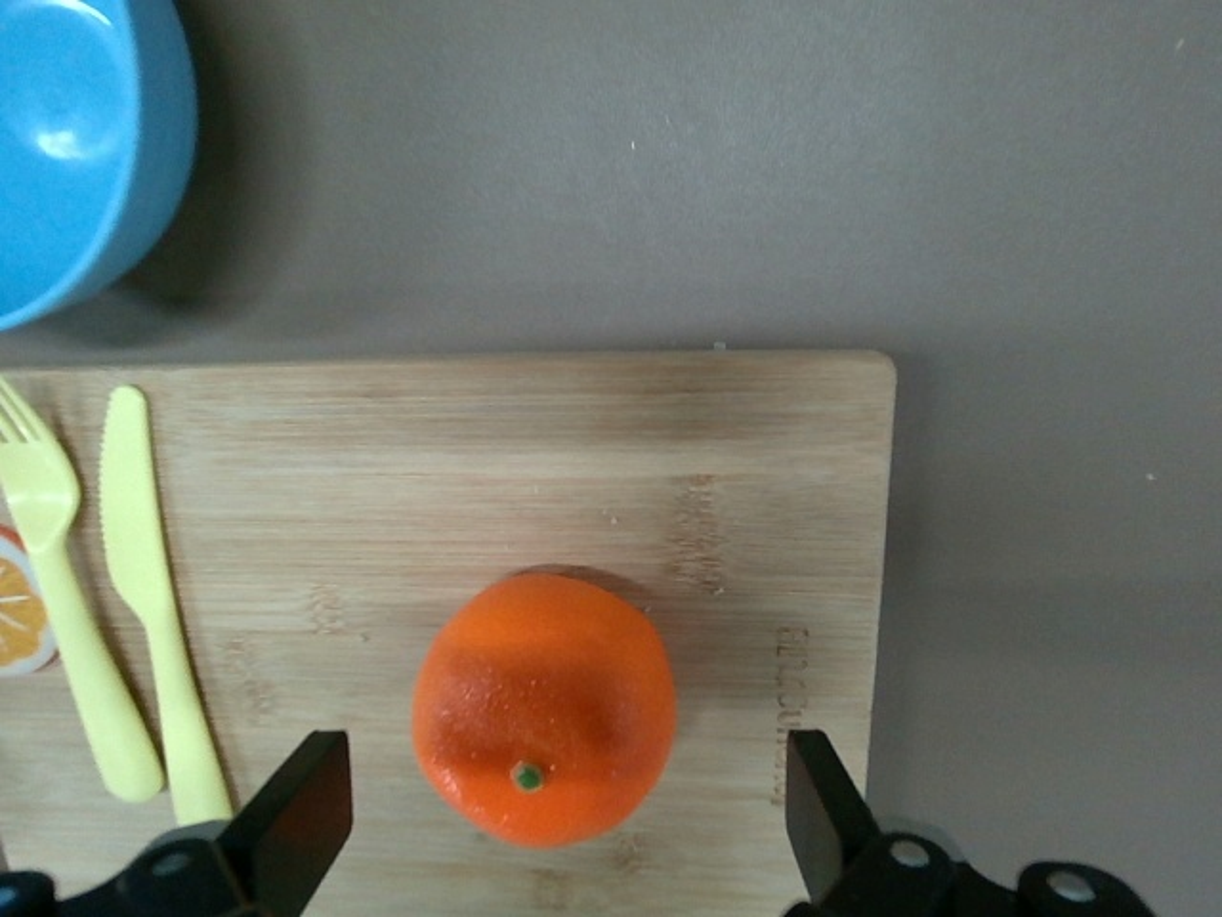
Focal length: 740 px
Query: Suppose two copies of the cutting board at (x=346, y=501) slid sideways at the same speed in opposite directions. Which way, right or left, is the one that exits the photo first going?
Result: left
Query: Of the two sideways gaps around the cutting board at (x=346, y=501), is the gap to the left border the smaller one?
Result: yes
